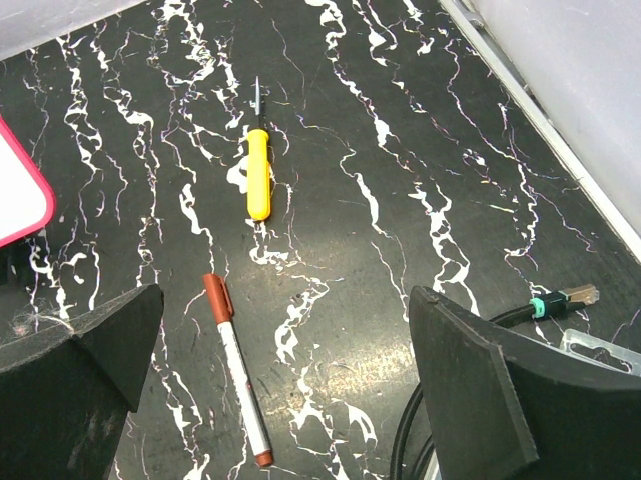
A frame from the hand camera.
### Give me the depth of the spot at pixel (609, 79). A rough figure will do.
0.32 meters.

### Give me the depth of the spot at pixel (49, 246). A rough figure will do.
0.38 meters.

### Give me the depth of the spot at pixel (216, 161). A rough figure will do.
0.39 meters.

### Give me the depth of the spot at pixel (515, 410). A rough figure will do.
0.08 meters.

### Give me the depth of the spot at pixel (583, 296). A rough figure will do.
0.29 meters.

